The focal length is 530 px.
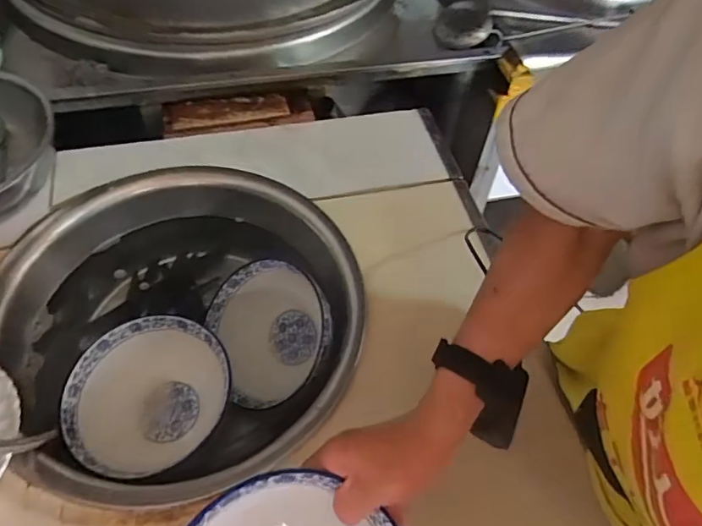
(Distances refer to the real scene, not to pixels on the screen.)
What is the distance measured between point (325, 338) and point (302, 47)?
641 millimetres

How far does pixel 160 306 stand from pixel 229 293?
5.17 inches

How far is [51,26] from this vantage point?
1.012m

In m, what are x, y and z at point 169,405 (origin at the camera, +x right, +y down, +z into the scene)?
(-0.242, 0.190, 0.702)

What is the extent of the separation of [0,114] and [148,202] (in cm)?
27.8

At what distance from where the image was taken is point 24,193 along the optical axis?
28.61 inches

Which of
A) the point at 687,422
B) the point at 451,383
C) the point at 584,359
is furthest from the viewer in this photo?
the point at 584,359

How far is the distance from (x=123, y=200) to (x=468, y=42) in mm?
759

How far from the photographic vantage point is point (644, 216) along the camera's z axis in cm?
35.1

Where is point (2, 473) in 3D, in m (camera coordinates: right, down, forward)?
(-0.352, 0.214, 0.534)

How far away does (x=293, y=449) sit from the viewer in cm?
57.2

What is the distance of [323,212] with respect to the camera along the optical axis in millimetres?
760

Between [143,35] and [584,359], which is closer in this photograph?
[584,359]

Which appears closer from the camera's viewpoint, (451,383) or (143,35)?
(451,383)

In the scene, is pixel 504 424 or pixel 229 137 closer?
pixel 504 424

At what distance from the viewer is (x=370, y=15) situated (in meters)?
1.107

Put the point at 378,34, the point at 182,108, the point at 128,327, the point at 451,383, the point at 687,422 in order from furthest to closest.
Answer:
the point at 378,34 → the point at 182,108 → the point at 128,327 → the point at 451,383 → the point at 687,422

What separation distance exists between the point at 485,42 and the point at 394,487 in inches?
37.57

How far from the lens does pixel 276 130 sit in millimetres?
898

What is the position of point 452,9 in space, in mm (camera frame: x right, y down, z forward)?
(222, -557, 1158)

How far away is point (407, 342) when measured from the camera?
63.4 centimetres

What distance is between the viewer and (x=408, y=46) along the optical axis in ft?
3.947

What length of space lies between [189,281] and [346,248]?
27.8 cm
